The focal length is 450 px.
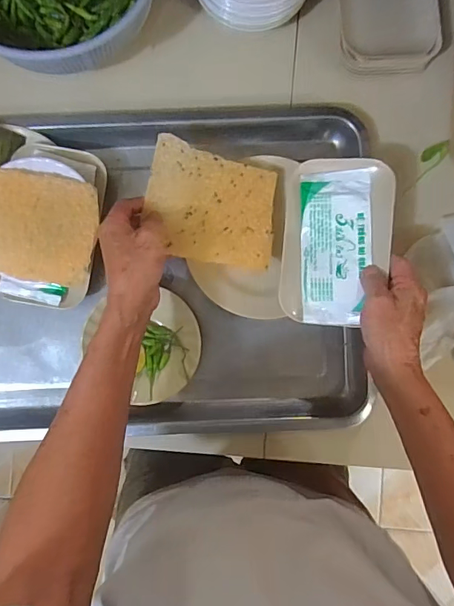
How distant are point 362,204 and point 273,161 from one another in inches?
4.29

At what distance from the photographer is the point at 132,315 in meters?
0.372

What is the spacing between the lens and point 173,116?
502 millimetres

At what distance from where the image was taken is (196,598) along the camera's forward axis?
0.269 m

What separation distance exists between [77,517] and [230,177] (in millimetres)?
328

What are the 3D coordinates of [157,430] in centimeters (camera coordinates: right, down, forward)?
(-7.5, 13.7, 49.0)

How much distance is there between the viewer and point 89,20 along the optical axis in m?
0.468

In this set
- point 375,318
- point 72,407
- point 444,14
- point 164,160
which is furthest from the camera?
point 444,14

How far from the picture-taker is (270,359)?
519 millimetres

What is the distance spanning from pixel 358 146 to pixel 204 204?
18.1cm

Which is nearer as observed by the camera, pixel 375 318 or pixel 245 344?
pixel 375 318

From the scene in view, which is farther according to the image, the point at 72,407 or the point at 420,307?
the point at 420,307

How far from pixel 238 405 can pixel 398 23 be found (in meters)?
0.434

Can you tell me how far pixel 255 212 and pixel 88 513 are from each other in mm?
311

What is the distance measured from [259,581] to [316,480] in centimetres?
35.2

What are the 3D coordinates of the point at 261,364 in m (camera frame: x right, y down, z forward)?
(0.039, 0.069, 0.519)

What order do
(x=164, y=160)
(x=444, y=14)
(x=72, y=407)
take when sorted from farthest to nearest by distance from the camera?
(x=444, y=14) > (x=164, y=160) > (x=72, y=407)

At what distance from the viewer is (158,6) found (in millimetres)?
499

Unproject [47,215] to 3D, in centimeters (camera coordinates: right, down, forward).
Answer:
(-17.7, -8.6, 44.1)

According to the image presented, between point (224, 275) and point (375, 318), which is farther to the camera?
point (224, 275)

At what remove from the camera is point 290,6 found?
466mm

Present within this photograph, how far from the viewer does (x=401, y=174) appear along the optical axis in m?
0.515

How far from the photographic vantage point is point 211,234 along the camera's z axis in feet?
1.503
